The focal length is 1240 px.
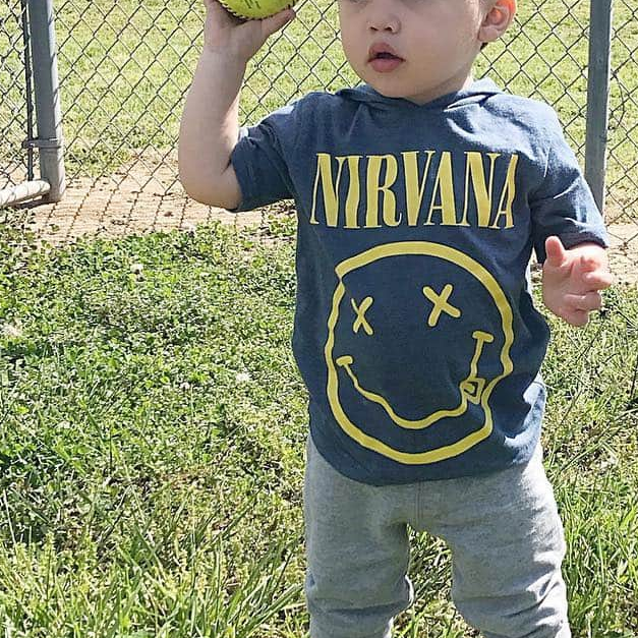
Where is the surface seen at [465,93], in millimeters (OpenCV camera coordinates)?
(227, -349, 1922)

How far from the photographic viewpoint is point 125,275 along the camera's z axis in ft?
15.2

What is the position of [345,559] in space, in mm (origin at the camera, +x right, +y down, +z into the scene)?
(44, 401, 2069)

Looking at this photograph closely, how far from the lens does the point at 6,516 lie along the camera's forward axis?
2.96m

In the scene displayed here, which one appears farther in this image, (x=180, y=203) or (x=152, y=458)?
(x=180, y=203)

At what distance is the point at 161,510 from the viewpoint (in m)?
3.01

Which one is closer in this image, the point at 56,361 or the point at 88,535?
the point at 88,535

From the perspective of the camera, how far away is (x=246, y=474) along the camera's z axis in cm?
323

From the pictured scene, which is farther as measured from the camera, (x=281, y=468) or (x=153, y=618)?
(x=281, y=468)

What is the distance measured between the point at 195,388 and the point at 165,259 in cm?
126

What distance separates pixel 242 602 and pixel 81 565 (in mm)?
409

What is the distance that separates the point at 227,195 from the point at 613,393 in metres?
1.94

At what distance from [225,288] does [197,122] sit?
2.54 metres

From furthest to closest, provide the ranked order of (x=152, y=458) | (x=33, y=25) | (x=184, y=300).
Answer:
(x=33, y=25)
(x=184, y=300)
(x=152, y=458)

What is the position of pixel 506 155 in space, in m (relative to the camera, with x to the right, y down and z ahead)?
(0.28, -0.25, 1.87)

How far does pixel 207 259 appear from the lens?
4.91m

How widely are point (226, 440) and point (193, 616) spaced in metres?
0.98

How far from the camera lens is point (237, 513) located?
302 cm

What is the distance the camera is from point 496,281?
1.88 metres

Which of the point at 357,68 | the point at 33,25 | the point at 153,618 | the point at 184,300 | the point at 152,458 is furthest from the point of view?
the point at 33,25

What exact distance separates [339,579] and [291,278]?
2.61 m

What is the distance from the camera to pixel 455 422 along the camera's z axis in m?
1.91

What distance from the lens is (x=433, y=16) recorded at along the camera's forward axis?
1.83m
